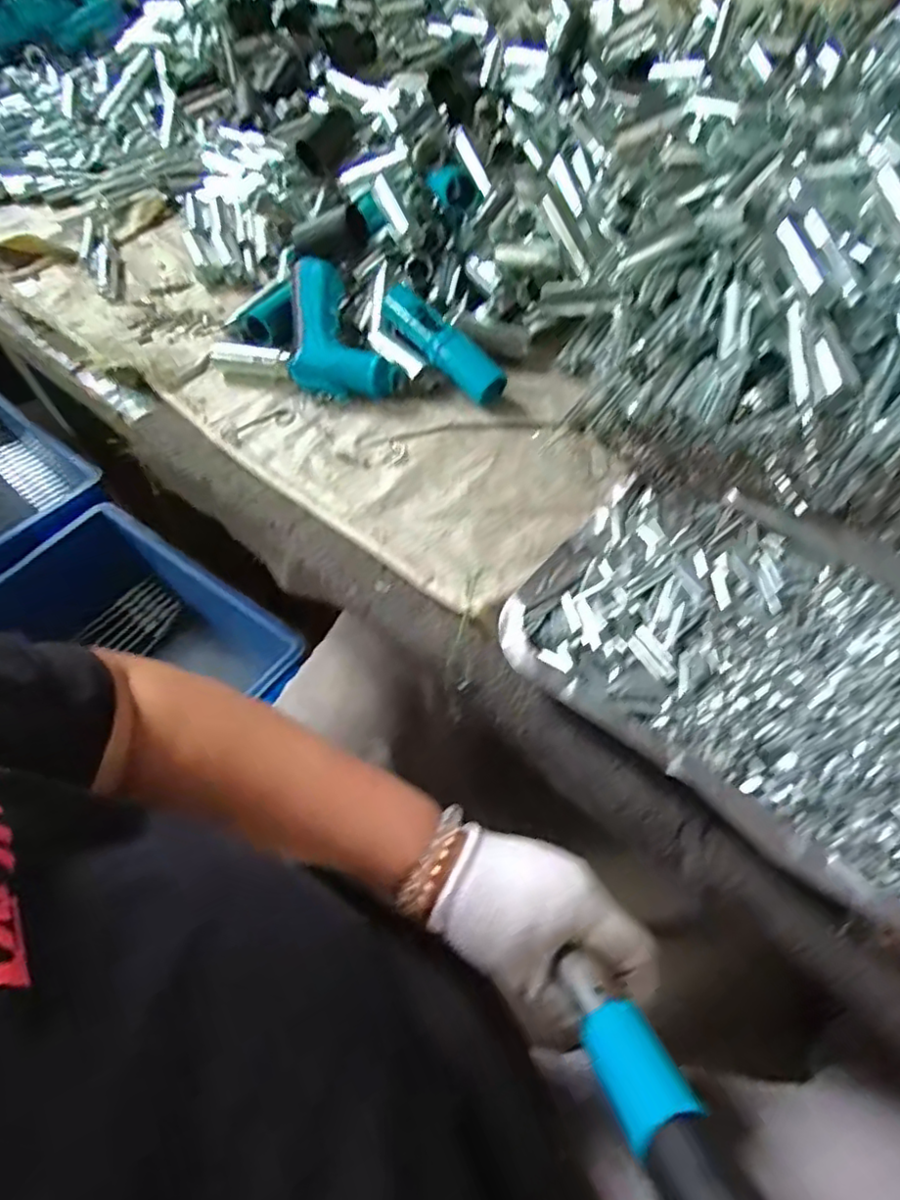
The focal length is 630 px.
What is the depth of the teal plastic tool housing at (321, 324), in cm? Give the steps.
Opposite edges: (299, 259), (385, 398)
Physical size ≈ 12.8 cm
Size in pixels = sqrt((385 - 299)^2 + (398 - 259)^2) = 163 px
Depth = focal length * physical size / size in pixels = 630 * 12.8 / 163 = 49.5 cm
